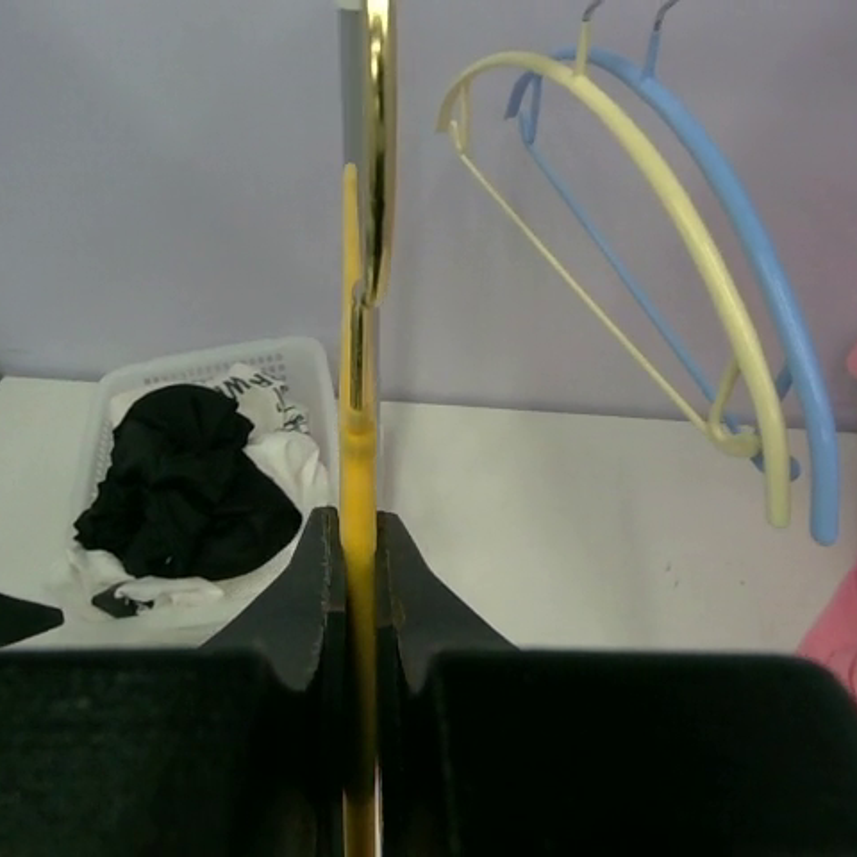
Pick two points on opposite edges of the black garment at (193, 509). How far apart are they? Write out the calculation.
Real size ≈ 16.9 cm
Edge pixels: (165, 577), (236, 408)
Size in pixels = √((236 - 165)² + (577 - 408)²) = 183 px
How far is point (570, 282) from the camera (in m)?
0.68
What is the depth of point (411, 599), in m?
0.10
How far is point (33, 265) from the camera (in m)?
0.83
